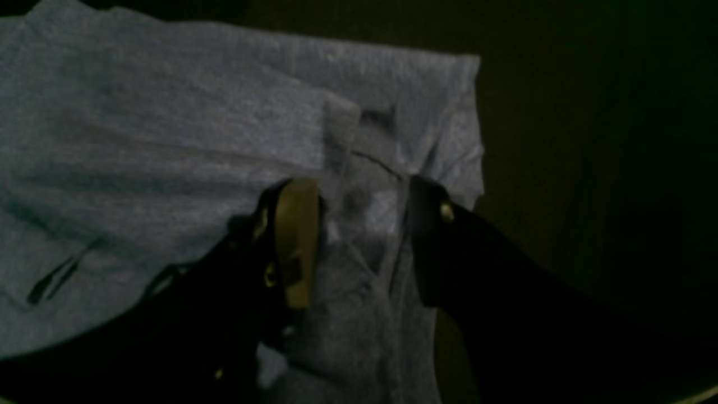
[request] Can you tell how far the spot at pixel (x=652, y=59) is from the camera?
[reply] Approx. 20.6 cm.
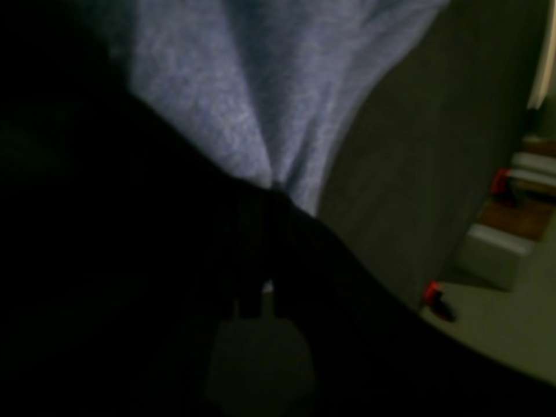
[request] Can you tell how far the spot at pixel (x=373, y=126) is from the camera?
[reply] Approx. 21.2 cm.
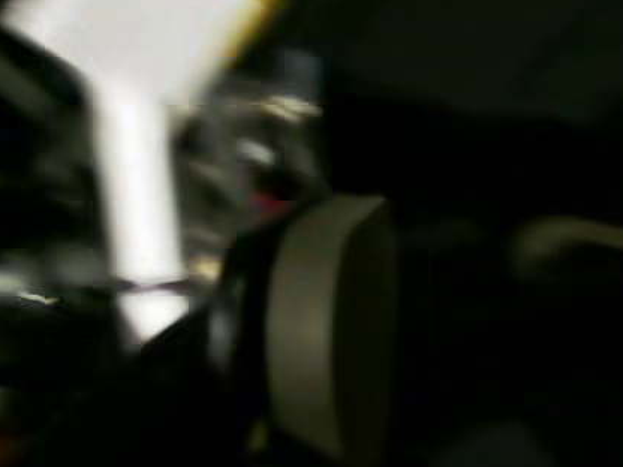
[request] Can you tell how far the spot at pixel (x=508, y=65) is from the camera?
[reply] Approx. 34.2 cm.
